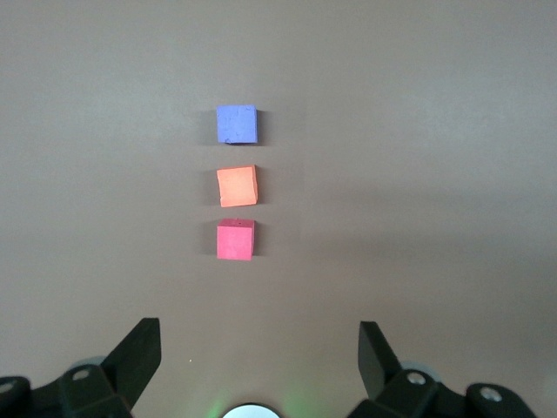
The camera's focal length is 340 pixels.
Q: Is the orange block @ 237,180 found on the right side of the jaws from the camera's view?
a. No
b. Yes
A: a
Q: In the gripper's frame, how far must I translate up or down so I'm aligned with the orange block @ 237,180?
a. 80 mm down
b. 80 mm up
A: b
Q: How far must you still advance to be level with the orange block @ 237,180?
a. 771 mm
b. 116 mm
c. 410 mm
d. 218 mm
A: c
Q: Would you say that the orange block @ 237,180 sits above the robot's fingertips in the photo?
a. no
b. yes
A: b
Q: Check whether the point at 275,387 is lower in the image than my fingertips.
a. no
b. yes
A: b
